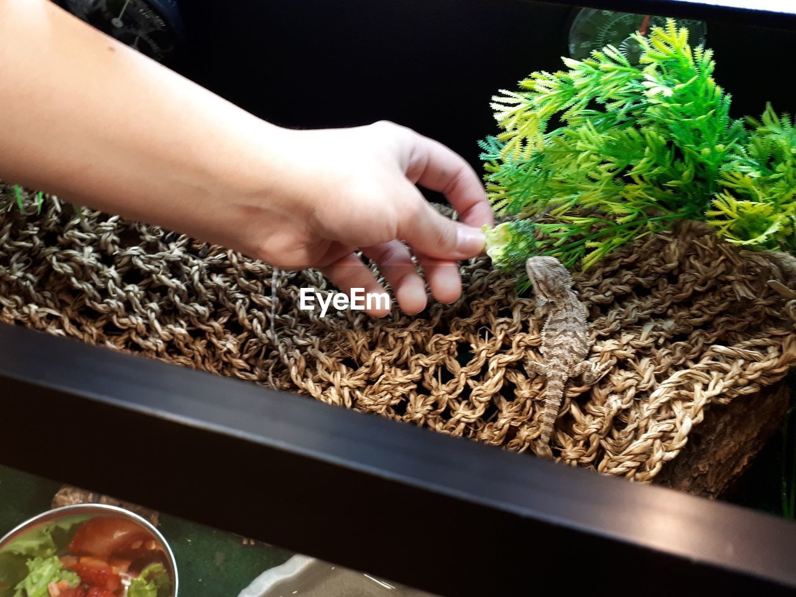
When the circular gauge at (620,32) is compared to the sliced tomato at (107,537), the one with the greater longest dimension is the circular gauge.
From where the picture was taken, the sliced tomato at (107,537) is about 485 mm away.
A straight line from the circular gauge at (620,32) to the bearded dragon at (559,339) would be 204 mm long.
